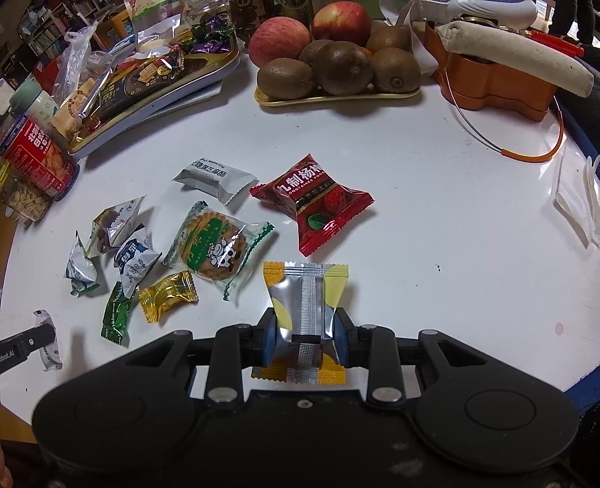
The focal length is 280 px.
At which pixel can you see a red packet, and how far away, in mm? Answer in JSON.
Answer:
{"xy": [313, 201], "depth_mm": 191}

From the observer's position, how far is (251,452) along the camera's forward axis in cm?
4.0

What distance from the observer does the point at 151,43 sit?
285 millimetres

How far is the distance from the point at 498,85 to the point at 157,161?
0.41 m

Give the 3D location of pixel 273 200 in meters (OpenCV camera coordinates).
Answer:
(-0.026, -0.039, 0.218)

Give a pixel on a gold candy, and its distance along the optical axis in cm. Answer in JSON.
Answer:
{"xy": [169, 297], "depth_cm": 20.2}

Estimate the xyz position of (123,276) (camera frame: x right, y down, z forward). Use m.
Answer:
(-0.158, 0.024, 0.203)

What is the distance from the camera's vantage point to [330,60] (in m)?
0.22

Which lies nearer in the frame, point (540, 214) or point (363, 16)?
point (540, 214)

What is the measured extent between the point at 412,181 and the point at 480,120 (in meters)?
0.13

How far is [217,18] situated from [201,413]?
49.7cm

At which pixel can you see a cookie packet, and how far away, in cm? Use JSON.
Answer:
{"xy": [214, 248], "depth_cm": 20.4}

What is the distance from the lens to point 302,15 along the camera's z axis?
0.931ft

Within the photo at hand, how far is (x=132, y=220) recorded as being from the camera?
240 millimetres

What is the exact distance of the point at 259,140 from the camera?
0.27 meters

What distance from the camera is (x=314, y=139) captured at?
0.26 m

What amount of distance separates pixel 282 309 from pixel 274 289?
0.01 metres

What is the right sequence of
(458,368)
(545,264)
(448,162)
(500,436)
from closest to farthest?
(500,436) → (458,368) → (545,264) → (448,162)

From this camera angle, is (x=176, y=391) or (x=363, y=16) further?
(x=363, y=16)

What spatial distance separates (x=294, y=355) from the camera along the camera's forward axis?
125mm

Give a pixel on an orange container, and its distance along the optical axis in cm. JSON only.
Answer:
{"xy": [495, 86], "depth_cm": 21.5}
